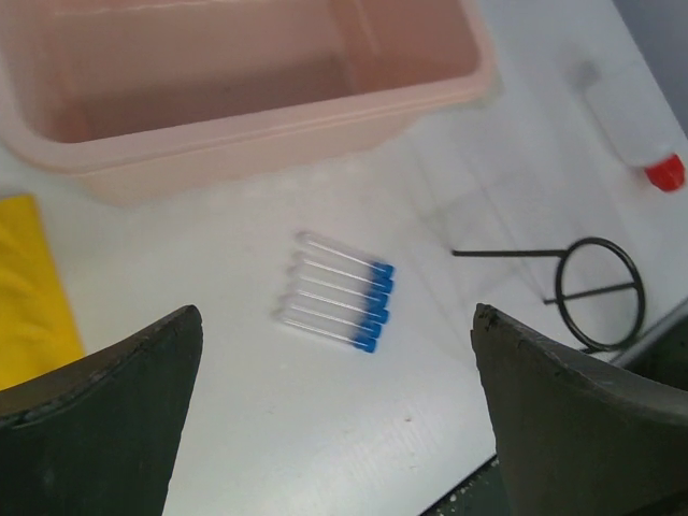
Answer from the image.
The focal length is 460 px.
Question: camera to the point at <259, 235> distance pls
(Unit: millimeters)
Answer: The depth is 379 millimeters.

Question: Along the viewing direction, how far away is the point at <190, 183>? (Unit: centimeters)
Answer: About 35.1 centimeters from the camera.

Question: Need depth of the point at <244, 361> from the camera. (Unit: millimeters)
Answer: It's roughly 355 millimeters from the lens.

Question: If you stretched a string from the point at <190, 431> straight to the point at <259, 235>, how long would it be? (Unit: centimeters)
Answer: Somewhere around 15.7 centimeters.

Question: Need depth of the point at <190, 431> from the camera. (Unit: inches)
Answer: Looks like 13.1 inches.

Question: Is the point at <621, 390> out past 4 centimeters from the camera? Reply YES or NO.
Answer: YES

